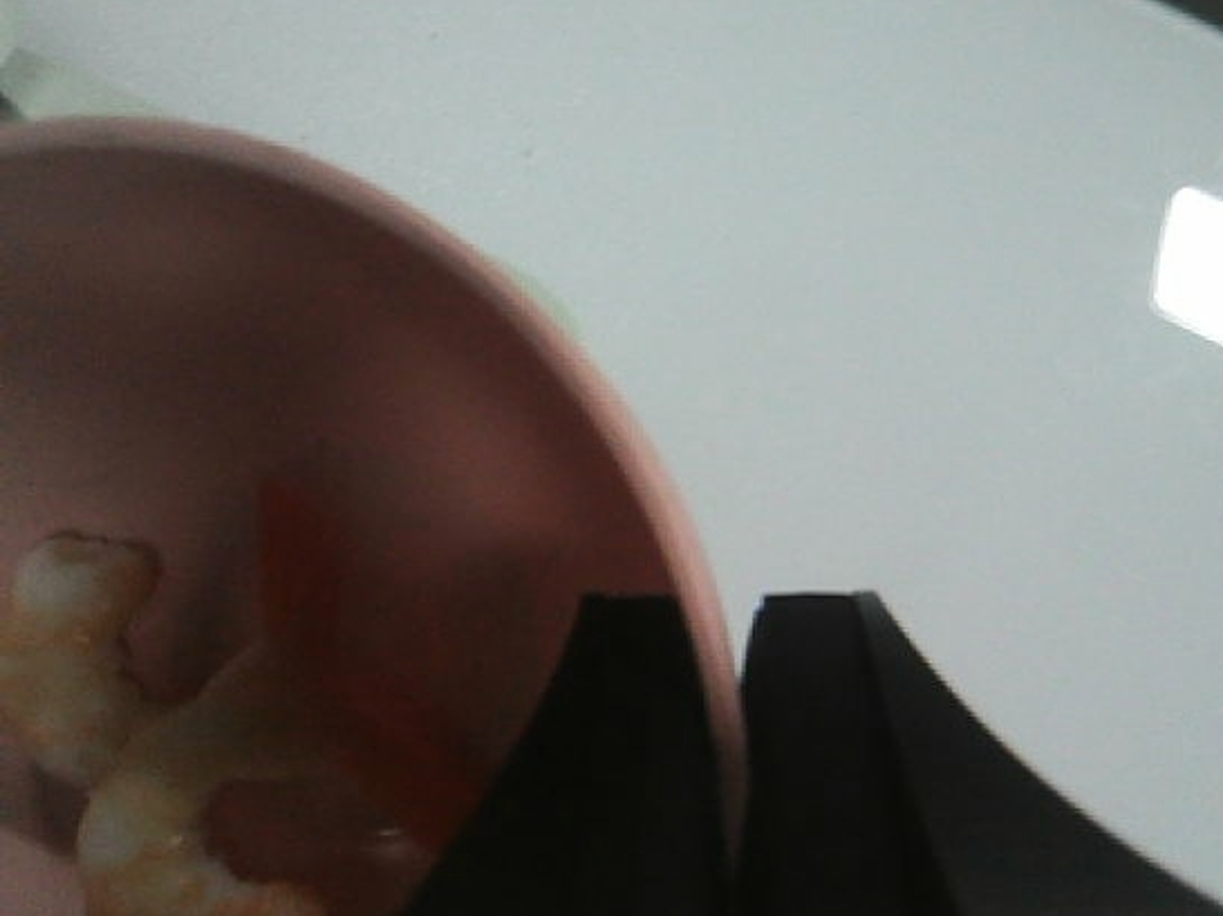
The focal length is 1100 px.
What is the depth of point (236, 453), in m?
0.156
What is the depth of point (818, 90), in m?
0.537
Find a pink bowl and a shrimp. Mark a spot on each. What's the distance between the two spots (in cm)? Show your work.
Pink bowl: at (227, 316), depth ≈ 14.6 cm
Shrimp: at (72, 706), depth ≈ 15.5 cm
Difference in the image plane ≈ 6.0 cm
Depth difference = 15.5 − 14.6 = 0.9 cm
Total distance = √(difference in the image plane² + depth difference²) = √(6.0² + 0.9²) = 6.1 cm
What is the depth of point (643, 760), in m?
0.085
